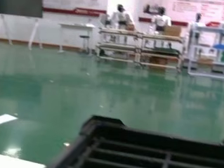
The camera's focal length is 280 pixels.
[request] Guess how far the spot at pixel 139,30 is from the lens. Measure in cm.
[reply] 641.5 cm, roughly.
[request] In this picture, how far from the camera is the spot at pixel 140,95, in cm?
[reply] Maybe 409.8 cm.
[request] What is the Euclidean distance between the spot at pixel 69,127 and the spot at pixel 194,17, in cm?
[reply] It's about 435.9 cm.
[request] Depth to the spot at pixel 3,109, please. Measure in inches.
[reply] 123.5 in.
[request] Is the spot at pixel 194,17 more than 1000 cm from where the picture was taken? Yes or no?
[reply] no
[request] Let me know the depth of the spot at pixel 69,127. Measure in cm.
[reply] 278.8 cm or so.
